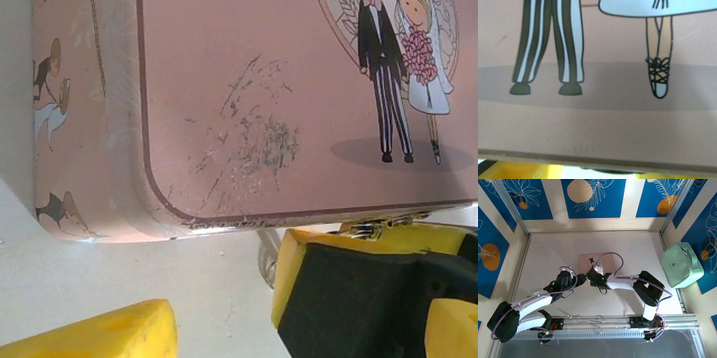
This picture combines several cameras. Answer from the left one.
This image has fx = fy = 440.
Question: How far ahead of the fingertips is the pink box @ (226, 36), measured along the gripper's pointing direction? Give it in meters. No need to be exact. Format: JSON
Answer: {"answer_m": 0.05}

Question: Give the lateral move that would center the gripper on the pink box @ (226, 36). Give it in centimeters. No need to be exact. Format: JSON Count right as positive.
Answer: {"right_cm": -2}

